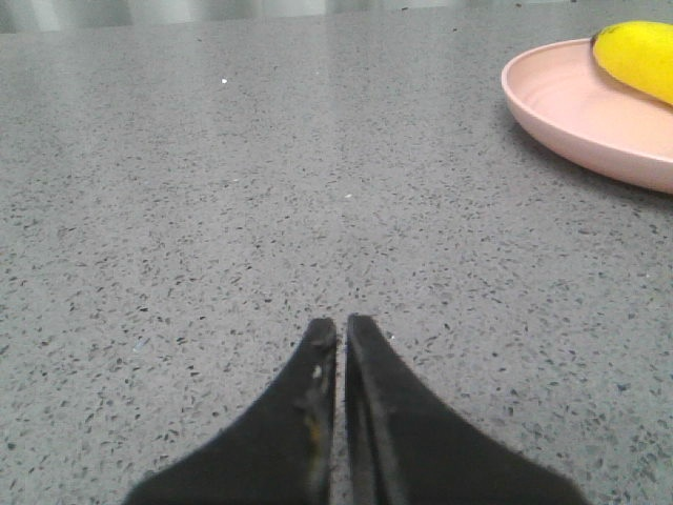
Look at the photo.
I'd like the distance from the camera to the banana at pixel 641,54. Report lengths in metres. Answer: Roughly 0.323 metres
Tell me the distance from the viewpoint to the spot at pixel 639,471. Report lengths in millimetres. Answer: Roughly 138 millimetres
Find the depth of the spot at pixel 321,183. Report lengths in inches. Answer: Roughly 10.7 inches
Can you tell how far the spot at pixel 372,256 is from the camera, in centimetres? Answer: Roughly 21.9 centimetres
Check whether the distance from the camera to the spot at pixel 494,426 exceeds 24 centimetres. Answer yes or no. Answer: No
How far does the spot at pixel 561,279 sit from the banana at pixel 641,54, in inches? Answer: Roughly 8.0 inches
